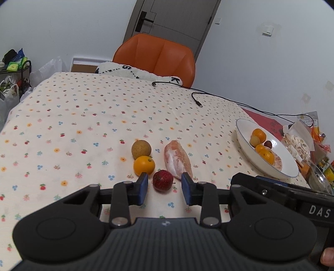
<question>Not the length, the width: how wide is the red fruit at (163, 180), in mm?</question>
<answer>Around 23 mm</answer>
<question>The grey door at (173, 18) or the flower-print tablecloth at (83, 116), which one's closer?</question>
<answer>The flower-print tablecloth</answer>
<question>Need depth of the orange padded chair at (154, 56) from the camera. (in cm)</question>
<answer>Around 83.3 cm</answer>
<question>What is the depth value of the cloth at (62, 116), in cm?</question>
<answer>Around 21.1 cm</answer>
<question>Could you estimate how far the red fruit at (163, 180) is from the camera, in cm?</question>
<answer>Around 16.3 cm</answer>
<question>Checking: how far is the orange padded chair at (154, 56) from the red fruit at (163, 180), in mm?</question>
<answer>Around 861 mm</answer>
